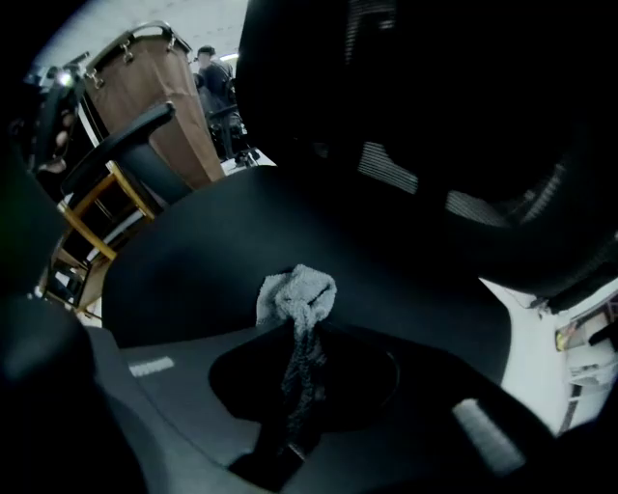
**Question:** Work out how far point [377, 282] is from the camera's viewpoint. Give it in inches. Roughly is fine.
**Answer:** Approximately 5 in

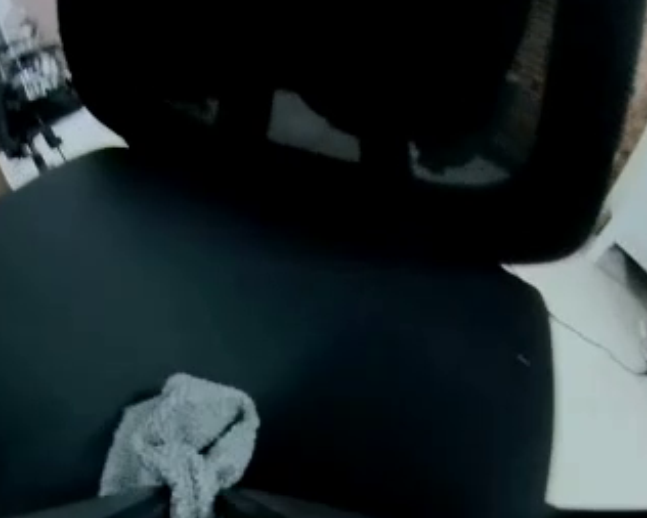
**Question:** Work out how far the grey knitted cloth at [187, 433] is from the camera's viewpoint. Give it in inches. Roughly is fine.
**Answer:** Approximately 4 in

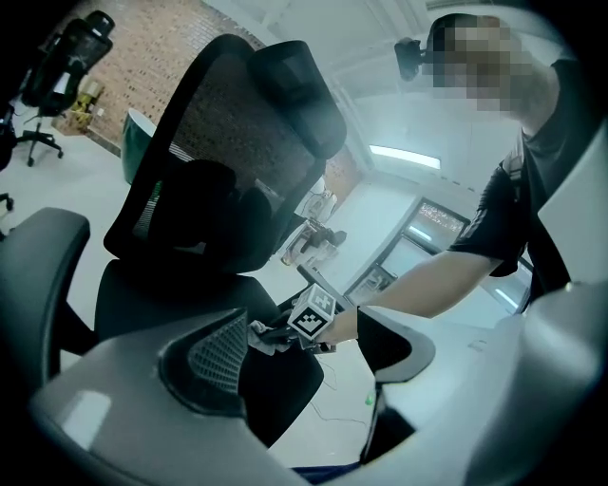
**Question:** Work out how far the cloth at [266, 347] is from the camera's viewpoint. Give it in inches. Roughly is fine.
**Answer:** Approximately 12 in

